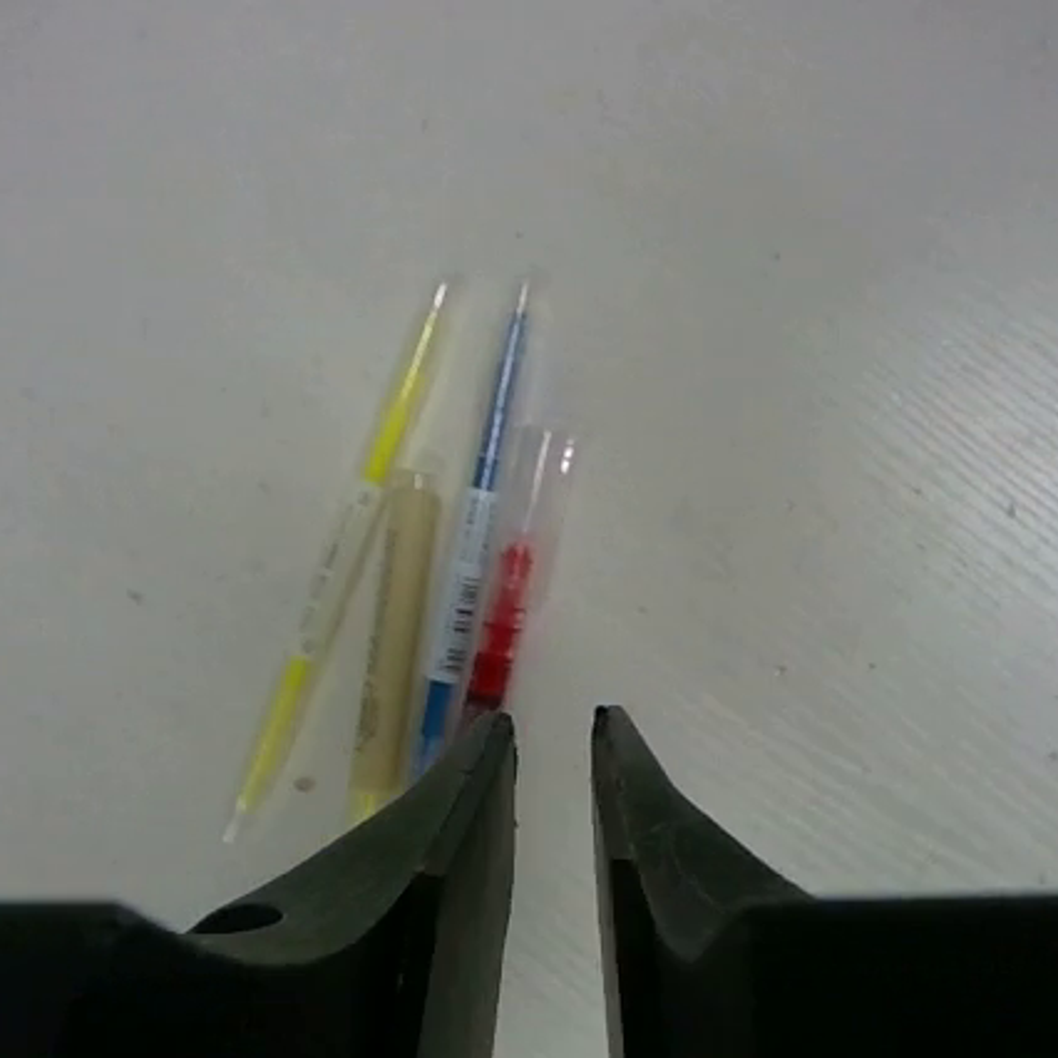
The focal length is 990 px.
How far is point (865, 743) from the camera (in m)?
0.227
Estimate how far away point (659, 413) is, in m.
0.236
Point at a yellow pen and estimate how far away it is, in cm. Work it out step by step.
Location: (331, 584)
Opposite edges: (235, 838), (448, 284)
Apparent size = √((448 - 235)² + (838 - 284)²) = 594 px
Physical size ≈ 15.4 cm
Depth = focal length × physical size / apparent size = 990 × 15.4 / 594 = 25.7 cm
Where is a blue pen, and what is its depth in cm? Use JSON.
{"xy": [470, 557], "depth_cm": 24.5}
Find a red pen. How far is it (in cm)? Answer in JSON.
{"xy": [530, 510], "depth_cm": 24.3}
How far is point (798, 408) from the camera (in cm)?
22.9
